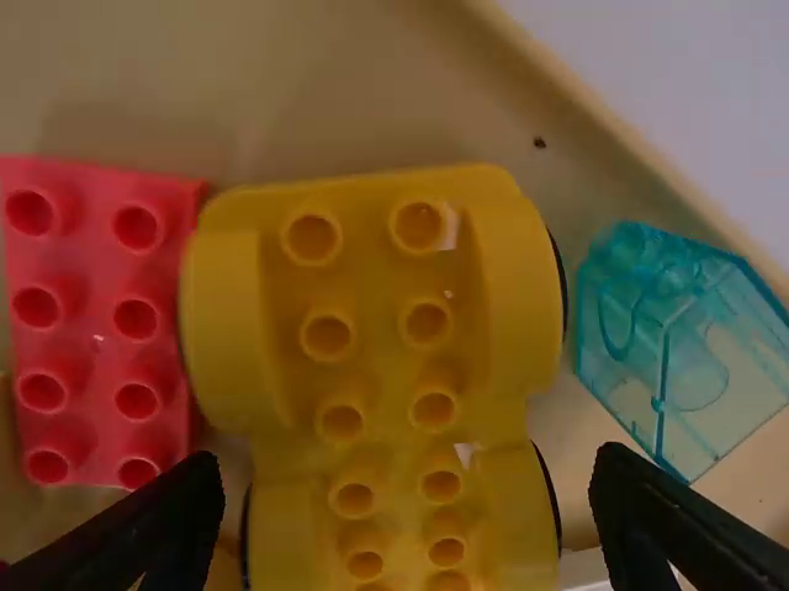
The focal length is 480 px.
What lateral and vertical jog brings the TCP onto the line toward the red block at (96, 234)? Centering the claw on the red block means moving it 54 mm left and 46 mm up.
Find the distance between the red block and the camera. The red block has a depth from the camera of 83 mm.
